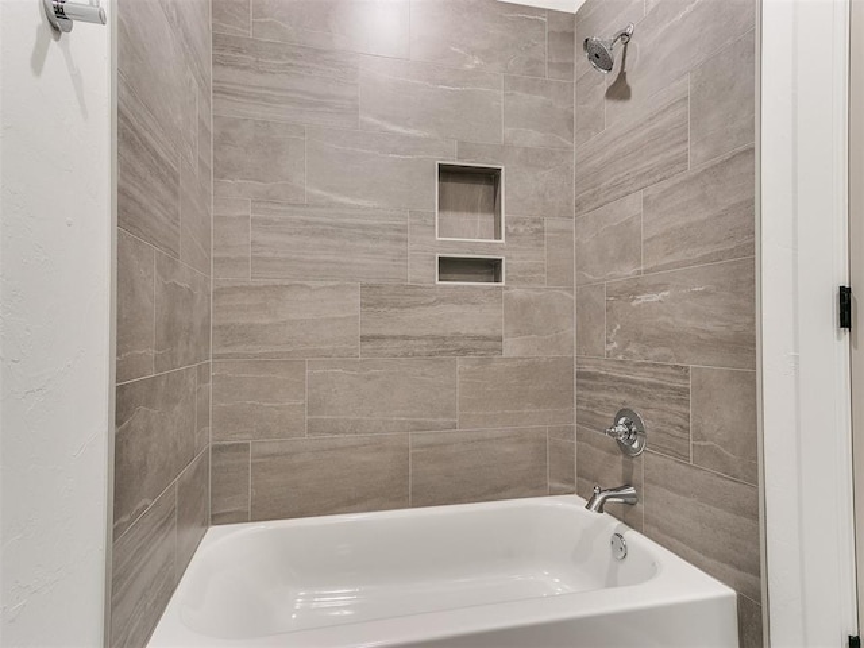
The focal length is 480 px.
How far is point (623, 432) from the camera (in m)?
1.683
